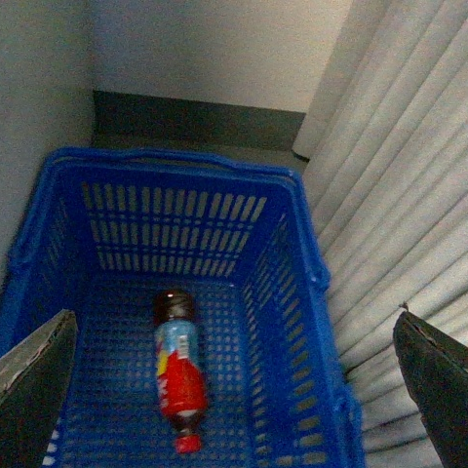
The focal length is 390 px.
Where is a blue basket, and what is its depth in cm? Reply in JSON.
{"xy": [123, 226], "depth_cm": 56.3}
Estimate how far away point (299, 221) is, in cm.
45.8
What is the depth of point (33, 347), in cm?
8.1
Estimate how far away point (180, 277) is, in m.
0.673
